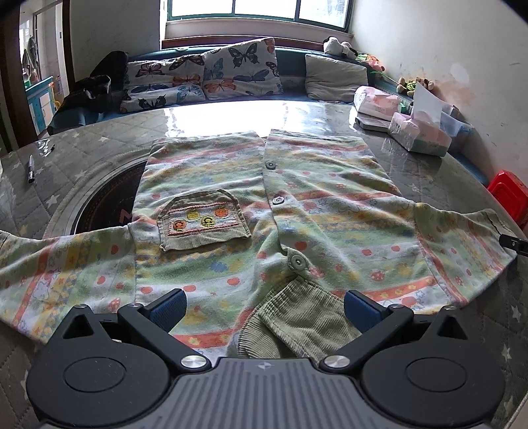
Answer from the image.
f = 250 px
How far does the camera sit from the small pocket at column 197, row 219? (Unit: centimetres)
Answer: ~23.5 cm
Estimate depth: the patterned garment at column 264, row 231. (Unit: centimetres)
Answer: ~21.8 cm
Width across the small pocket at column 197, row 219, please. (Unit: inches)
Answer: ~3.3 in
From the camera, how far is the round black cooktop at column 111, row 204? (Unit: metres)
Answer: ~0.246 m
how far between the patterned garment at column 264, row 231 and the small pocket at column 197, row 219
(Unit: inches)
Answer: ~2.7 in
